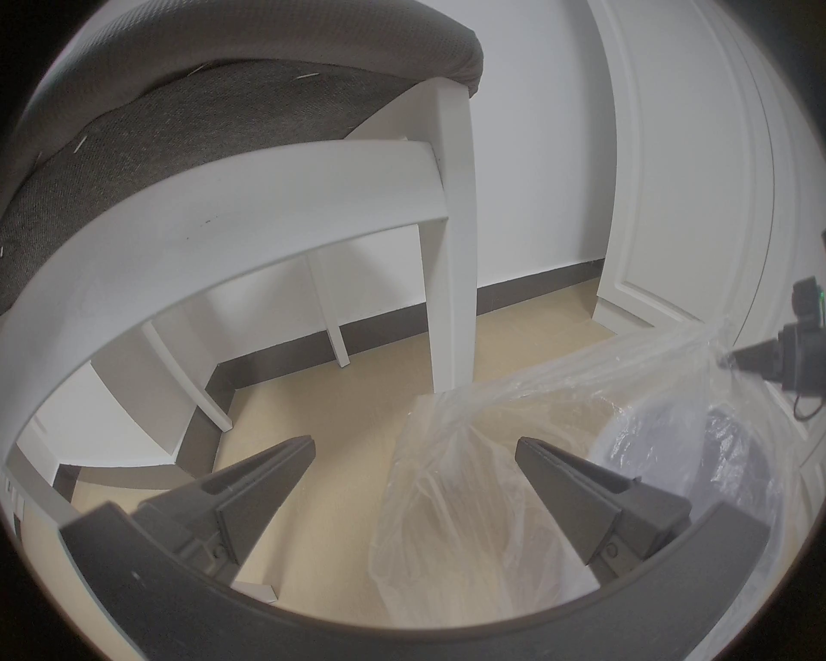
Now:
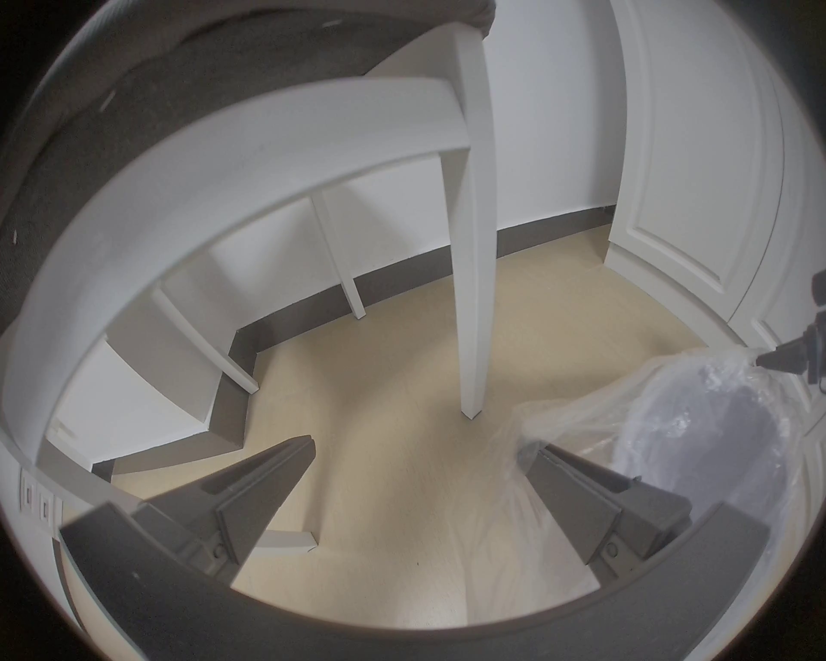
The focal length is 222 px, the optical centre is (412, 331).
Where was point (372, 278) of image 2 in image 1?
[358, 327]
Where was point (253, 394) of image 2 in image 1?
[226, 432]
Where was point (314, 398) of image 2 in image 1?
hidden
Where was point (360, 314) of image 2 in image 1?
[344, 362]
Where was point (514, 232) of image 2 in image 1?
[501, 288]
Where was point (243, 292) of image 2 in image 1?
[228, 327]
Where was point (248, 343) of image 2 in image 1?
[227, 378]
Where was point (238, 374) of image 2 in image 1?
[213, 410]
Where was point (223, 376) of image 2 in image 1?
[197, 410]
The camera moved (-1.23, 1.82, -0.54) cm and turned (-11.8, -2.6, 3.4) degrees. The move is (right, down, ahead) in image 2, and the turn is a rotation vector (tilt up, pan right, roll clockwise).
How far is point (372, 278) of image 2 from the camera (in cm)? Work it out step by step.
Match in image 1: (358, 327)
Lens distortion: small
Without the rotation = (358, 327) rotated by (11.8, 2.6, -3.4) degrees = (366, 284)
Shift in x = 366 - 372 = -6 px, too small to triangulate
Depth by eye ≈ 55.1 cm
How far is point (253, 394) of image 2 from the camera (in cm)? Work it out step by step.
Match in image 1: (226, 432)
Lens distortion: too large to triangulate
Depth by eye ≈ 45.5 cm
